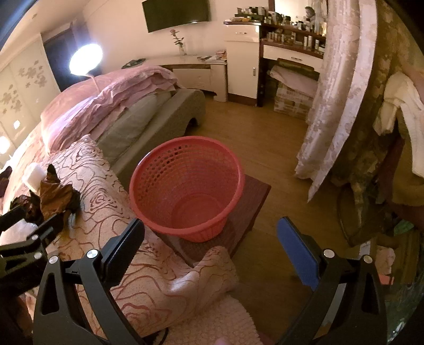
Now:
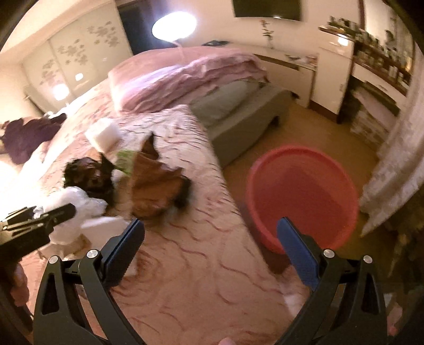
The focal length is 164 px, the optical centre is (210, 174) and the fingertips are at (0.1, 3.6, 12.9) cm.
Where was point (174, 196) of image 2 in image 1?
[65, 204]
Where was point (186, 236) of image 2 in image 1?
[81, 232]
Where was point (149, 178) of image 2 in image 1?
[50, 196]
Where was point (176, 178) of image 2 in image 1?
[68, 192]
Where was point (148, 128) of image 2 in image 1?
[61, 162]
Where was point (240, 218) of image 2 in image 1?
[110, 210]
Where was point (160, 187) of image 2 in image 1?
[57, 201]
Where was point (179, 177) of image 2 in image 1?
[70, 192]
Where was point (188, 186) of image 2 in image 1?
[79, 197]
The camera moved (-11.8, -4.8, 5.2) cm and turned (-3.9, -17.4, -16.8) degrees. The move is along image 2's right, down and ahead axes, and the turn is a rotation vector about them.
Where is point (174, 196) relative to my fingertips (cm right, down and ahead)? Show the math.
Same point in image 1: (65, 204)
Lens distortion: too large to triangulate
Depth by eye ≈ 17.3 cm
Right of the camera = (x - centre x) · depth / focal length = (174 - 210) · 17.3 / 164 = -3.8 cm
Down from the camera = (y - centre y) · depth / focal length = (196 - 174) · 17.3 / 164 = 2.3 cm
From the fingertips = (right, down, depth) - fingertips = (-3.8, 2.3, 17.3) - (0.1, 3.6, 12.9) = (-3.9, -1.3, 4.4) cm
Between the fingers? no
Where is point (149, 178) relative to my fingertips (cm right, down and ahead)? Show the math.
Same point in image 1: (50, 196)
Lens distortion: too large to triangulate
Depth by eye ≈ 16.7 cm
Right of the camera ≈ -6.5 cm
Down from the camera ≈ 0.4 cm
From the fingertips = (right, down, depth) - fingertips = (-6.5, 0.4, 16.7) - (0.1, 3.6, 12.9) = (-6.6, -3.2, 3.8) cm
Between the fingers? no
